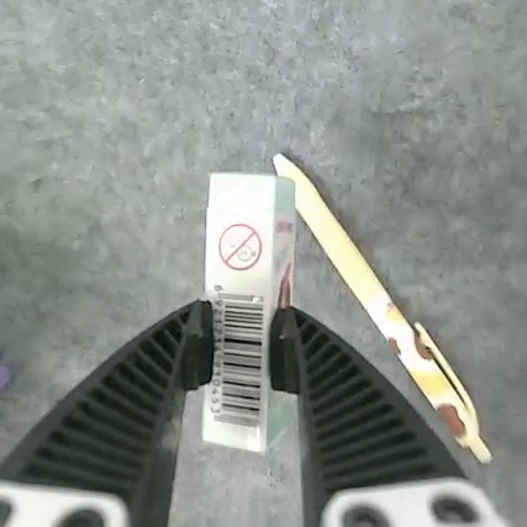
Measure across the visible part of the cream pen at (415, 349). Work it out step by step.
Physical span ~ 14.5 cm
Opposite edges: (279, 153), (492, 458)
Apparent span = sqrt((492 - 279)**2 + (458 - 153)**2) = 372 px
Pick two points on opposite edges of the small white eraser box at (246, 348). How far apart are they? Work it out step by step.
Physical span ~ 6.5 cm
Opposite edges: (242, 448), (253, 174)
Apparent span = sqrt((253 - 242)**2 + (448 - 174)**2) = 274 px
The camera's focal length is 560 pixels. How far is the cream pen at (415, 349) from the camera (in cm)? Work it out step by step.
Depth = focal length * physical span / apparent span = 560 * 14.5 / 372 = 21.8 cm
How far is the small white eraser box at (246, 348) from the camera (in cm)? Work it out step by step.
Depth = focal length * physical span / apparent span = 560 * 6.5 / 274 = 13.3 cm
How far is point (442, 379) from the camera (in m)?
0.215
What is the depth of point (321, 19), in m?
0.228
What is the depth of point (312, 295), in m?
0.225
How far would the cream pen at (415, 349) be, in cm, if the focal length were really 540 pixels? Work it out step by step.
Depth = focal length * physical span / apparent span = 540 * 14.5 / 372 = 21.0 cm
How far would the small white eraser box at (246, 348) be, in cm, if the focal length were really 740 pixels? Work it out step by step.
Depth = focal length * physical span / apparent span = 740 * 6.5 / 274 = 17.6 cm
